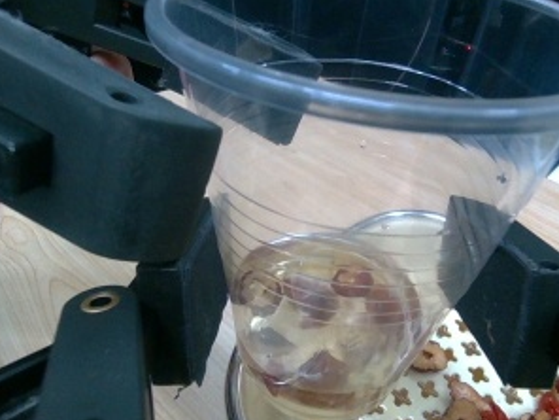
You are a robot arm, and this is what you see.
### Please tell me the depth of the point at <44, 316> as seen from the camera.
0.287 m

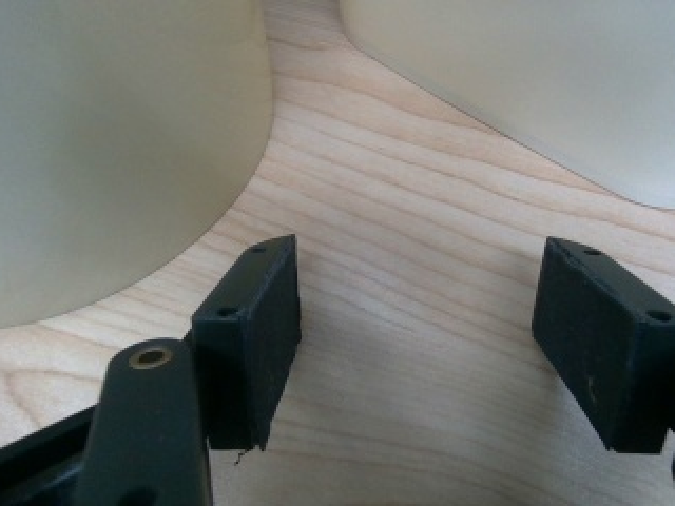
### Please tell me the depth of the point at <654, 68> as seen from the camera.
0.092 m

